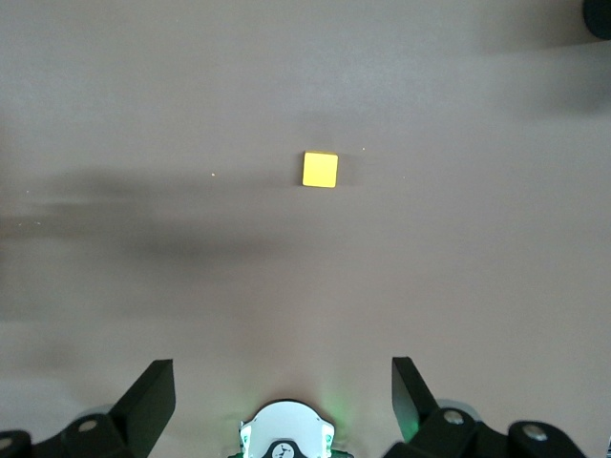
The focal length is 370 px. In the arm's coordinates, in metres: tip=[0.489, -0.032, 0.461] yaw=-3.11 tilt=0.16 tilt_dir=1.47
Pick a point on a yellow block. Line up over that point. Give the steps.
Yellow block: pixel (319, 162)
Spot straight below the gripper: (304, 189)
Offset right in the picture ≈ 0.025 m
Offset up in the picture ≈ 0.048 m
Picture right, in the arm's axes = (cos(yaw), sin(yaw)) = (cos(-3.11), sin(-3.11)) = (-1.000, -0.032)
Picture up, in the arm's axes = (-sin(yaw), cos(yaw)) = (0.032, -1.000)
Move = offset right × picture right + offset up × picture up = 0.025 × (-1.000, -0.032) + 0.048 × (0.032, -1.000) = (-0.023, -0.049) m
New position = tip + move = (0.489, -0.032) + (-0.023, -0.049) = (0.466, -0.081) m
Length of the move = √((-0.023)² + (-0.049)²) = 0.054 m
Lined up before the move (within 0.02 m)? 0.054 ≥ 0.02, so no
